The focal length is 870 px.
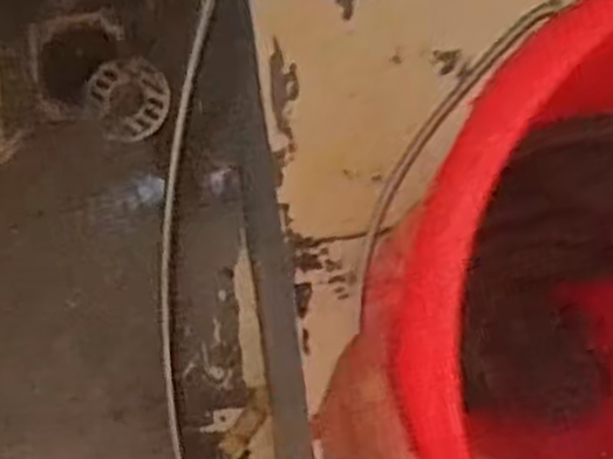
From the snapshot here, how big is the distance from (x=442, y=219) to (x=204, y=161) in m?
0.46

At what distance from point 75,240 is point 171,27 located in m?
0.21

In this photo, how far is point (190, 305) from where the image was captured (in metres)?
0.74

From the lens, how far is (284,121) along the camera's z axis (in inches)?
22.80

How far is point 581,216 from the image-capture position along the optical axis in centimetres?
50.4

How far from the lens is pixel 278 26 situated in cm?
58.0

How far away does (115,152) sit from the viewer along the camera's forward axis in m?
0.76

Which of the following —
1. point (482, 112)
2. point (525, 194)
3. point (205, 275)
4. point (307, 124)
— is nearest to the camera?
point (482, 112)

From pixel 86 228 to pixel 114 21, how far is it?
0.18 m

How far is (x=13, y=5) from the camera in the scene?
2.481 ft

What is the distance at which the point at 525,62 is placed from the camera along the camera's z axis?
320 mm

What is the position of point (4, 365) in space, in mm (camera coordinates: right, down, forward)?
(-272, 123, 752)

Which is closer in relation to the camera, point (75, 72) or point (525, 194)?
point (525, 194)

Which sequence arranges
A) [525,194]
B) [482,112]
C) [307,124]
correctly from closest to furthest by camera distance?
[482,112] → [525,194] → [307,124]

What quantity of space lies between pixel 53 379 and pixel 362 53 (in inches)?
15.59

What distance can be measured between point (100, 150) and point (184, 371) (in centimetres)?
20.9

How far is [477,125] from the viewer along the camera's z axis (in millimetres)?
314

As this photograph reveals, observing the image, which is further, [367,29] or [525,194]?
[367,29]

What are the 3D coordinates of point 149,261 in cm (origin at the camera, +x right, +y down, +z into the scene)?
(-13.7, 2.8, 75.1)

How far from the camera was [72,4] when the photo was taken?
2.507 feet

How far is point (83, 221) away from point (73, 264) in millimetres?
39

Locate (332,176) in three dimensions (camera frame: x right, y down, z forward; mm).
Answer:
(16, -34, 579)

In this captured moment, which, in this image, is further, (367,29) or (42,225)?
(42,225)
